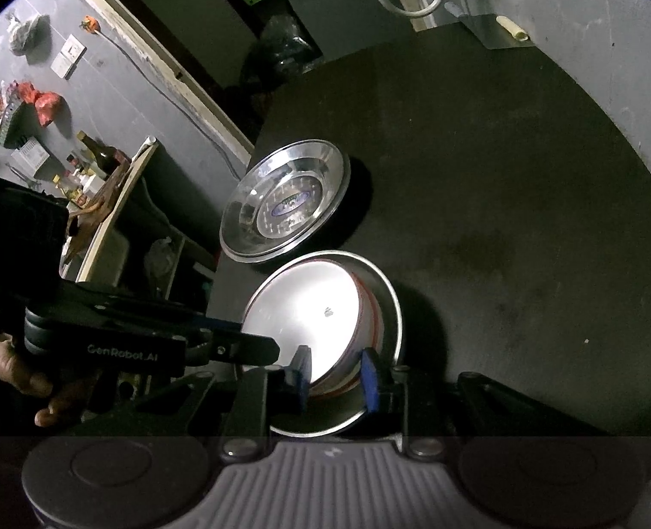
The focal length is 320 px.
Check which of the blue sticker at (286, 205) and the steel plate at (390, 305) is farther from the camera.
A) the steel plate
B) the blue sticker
B
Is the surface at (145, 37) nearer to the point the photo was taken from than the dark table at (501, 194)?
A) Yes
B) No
B
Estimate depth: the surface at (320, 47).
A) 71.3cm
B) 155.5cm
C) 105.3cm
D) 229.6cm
C
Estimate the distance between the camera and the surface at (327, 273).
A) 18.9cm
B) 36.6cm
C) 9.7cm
A
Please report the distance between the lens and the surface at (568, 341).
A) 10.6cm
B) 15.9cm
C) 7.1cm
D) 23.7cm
B
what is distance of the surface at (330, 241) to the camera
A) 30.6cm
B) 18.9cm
A
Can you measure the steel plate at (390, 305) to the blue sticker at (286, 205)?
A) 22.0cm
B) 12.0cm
A
